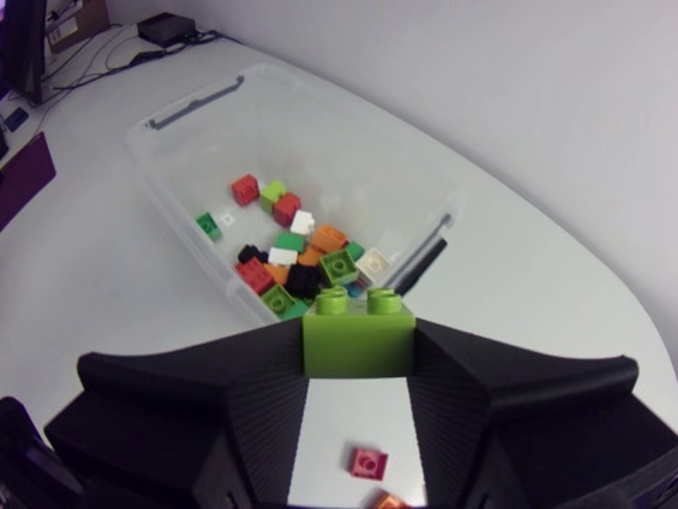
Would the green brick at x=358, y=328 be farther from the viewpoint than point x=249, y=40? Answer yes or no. no
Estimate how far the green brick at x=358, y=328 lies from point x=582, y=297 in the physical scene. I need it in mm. ~504 millimetres
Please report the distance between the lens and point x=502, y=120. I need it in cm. Approximately 45 centimetres.
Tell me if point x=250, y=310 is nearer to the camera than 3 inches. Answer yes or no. no
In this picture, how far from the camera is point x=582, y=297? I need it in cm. The depth is 41 centimetres.
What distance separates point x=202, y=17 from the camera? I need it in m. I'd say 0.73 metres.
